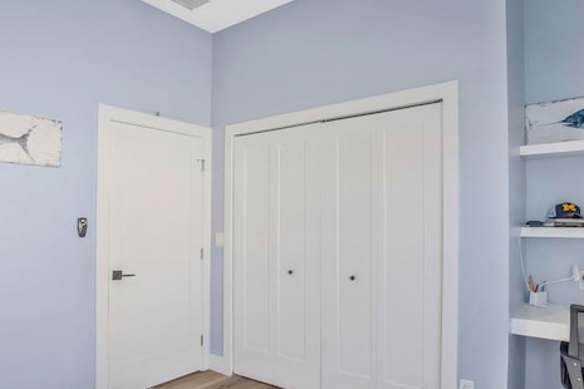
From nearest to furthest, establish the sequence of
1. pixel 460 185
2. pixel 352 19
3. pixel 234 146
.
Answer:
1. pixel 460 185
2. pixel 352 19
3. pixel 234 146

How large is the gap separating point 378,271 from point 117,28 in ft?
8.24

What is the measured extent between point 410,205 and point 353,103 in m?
0.79

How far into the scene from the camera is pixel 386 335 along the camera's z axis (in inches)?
98.8

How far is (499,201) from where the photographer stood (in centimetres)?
211

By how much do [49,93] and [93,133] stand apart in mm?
334

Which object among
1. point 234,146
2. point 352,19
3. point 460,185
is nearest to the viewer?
point 460,185

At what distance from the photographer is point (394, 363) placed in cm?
245

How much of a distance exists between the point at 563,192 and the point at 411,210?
100cm

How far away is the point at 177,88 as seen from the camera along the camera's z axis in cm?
348

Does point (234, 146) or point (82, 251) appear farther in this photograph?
point (234, 146)

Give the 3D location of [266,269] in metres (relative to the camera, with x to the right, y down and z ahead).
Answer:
(-0.19, 0.59, 3.21)

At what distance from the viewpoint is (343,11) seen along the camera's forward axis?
286cm

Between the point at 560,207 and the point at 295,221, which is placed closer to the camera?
the point at 560,207

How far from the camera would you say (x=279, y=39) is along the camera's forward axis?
3248 millimetres

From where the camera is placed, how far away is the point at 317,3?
3029 millimetres

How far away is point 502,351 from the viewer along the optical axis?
2053mm

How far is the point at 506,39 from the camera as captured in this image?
2.17 m

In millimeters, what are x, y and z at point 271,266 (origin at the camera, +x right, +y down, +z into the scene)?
(-148, 561, 3173)

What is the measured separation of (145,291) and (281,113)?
1696 millimetres

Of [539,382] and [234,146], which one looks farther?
[234,146]

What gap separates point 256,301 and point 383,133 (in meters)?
1.65

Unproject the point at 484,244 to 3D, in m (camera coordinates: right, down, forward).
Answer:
(1.05, 0.27, 2.15)
